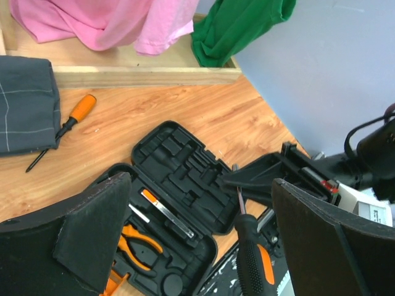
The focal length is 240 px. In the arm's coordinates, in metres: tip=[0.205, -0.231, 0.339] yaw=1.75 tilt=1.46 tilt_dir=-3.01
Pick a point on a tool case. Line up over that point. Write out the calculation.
Tool case: at (180, 154)
Spot straight below the gripper: (115, 255)
Error right in the image ≈ 0.091 m
Error up in the image ≈ 0.211 m
Image right, in the arm's axes = (cos(yaw), sin(yaw)) = (cos(1.75), sin(1.75)) = (-0.178, 0.984)
Image up, in the arm's axes = (-sin(yaw), cos(yaw)) = (-0.984, -0.178)
Move = error right × image right + error up × image up = 0.091 × (-0.178, 0.984) + 0.211 × (-0.984, -0.178) = (-0.224, 0.052) m
New position = tip + move = (0.205, -0.231) + (-0.224, 0.052) = (-0.019, -0.179) m
Distance to move = √((-0.224)² + 0.052²) = 0.230 m
Lined up before moving (within 0.02 m)? 0.230 ≥ 0.02, so no
